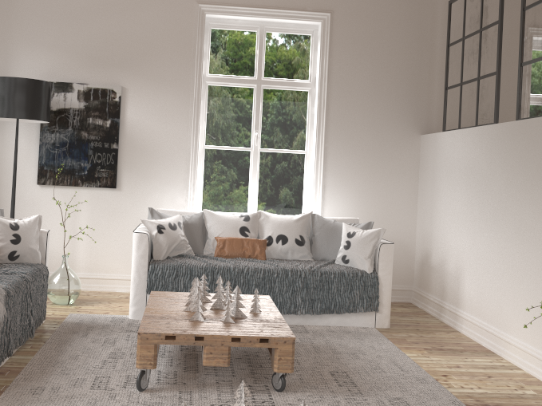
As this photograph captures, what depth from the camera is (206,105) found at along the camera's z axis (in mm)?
6466

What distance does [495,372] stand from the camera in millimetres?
4300

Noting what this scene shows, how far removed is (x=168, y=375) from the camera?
3.82 m

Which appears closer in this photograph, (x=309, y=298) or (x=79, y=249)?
(x=309, y=298)

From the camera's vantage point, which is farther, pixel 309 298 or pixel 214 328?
pixel 309 298

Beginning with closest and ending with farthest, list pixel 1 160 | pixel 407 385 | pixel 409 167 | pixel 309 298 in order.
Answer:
pixel 407 385 → pixel 309 298 → pixel 1 160 → pixel 409 167

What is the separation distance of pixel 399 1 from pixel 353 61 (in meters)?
0.70

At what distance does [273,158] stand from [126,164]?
1351mm

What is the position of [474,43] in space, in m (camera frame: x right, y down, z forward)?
(1.63, -1.28, 5.65)

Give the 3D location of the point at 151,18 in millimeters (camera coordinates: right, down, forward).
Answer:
(-1065, -1639, 6187)

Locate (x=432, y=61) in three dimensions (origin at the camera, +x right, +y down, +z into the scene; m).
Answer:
(1.48, -1.31, 6.50)

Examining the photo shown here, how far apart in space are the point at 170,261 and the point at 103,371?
1.50 meters

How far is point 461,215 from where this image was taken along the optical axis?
18.0 ft

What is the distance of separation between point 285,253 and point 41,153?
232cm

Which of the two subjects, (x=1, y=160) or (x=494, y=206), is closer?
(x=494, y=206)

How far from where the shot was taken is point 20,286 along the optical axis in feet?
13.3

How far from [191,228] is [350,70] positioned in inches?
83.0

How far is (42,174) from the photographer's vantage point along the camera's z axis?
6.11 m

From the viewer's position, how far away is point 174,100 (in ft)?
20.5

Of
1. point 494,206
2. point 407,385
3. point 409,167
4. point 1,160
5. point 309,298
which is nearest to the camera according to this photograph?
point 407,385

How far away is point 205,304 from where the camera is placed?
14.1ft

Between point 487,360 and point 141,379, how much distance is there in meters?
2.28

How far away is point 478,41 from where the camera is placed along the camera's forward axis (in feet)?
18.3
